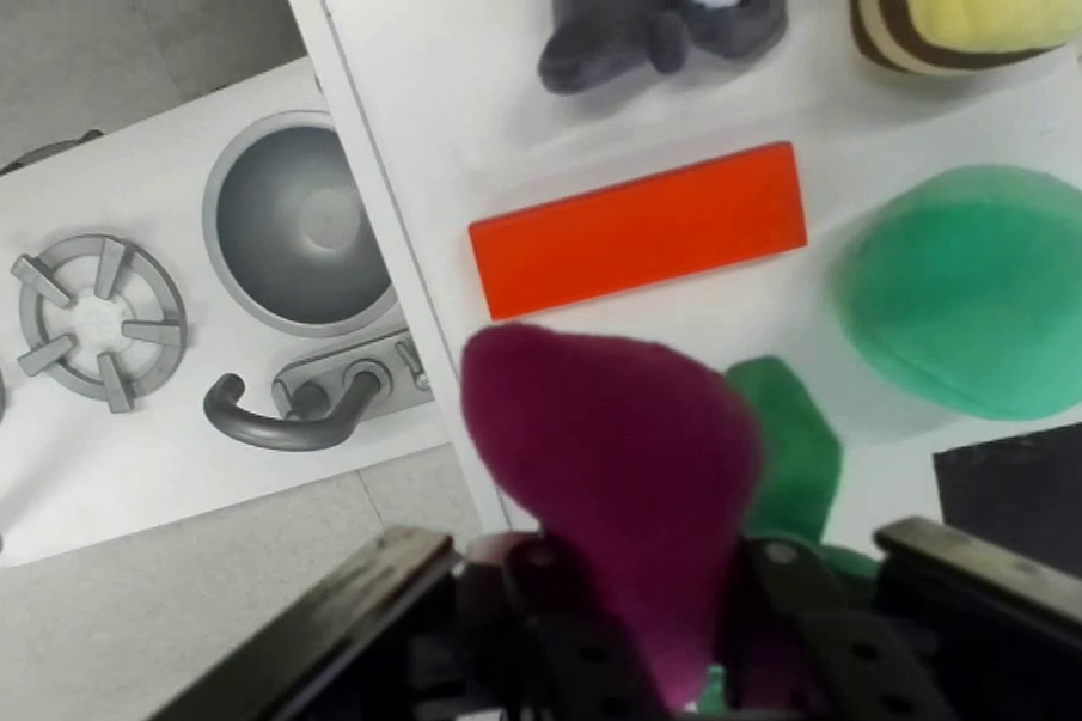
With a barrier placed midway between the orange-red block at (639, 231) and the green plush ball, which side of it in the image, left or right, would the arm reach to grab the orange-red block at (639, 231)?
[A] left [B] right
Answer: [A]
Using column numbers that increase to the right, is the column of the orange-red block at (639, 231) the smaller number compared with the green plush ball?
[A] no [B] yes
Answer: [B]
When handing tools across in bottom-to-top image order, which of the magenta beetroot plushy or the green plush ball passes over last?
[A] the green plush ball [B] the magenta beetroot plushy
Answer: [A]
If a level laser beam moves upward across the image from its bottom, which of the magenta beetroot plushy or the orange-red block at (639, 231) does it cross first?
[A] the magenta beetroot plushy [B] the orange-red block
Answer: [A]
